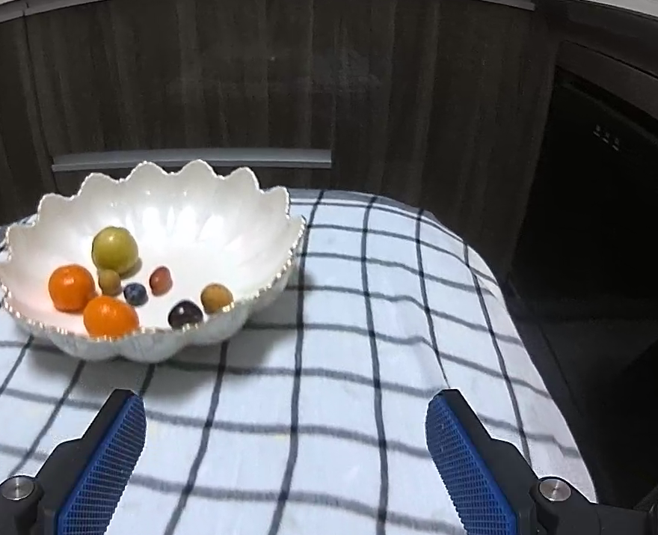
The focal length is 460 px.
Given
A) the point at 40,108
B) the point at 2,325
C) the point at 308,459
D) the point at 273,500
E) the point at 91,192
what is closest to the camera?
the point at 273,500

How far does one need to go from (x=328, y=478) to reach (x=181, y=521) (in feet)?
0.31

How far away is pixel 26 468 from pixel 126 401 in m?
0.23

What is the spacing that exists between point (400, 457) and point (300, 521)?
0.08 metres

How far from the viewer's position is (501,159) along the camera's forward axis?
0.85 m

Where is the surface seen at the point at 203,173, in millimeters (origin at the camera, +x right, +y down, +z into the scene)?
(-138, -105, 492)

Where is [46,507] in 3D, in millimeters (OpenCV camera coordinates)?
(-49, 43, 63)

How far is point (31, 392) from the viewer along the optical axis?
0.30 m

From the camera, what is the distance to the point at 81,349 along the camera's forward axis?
0.940 feet

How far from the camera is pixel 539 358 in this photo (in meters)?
0.79

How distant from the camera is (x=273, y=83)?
763mm

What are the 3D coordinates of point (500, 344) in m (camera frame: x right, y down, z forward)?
(0.145, 0.064, 0.367)

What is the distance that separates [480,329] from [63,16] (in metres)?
0.84

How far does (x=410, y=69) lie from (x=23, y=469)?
78.7cm

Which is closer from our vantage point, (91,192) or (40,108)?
(91,192)

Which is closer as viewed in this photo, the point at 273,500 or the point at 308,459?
the point at 273,500

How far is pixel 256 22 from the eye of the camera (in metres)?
0.70

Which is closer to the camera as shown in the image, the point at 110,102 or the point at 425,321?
the point at 425,321

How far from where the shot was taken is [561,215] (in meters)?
0.73

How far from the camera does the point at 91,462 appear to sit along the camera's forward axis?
0.255 ft

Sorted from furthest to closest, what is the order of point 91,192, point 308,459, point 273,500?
point 91,192, point 308,459, point 273,500

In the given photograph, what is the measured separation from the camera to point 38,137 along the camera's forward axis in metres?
0.79

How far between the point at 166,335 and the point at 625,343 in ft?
1.93
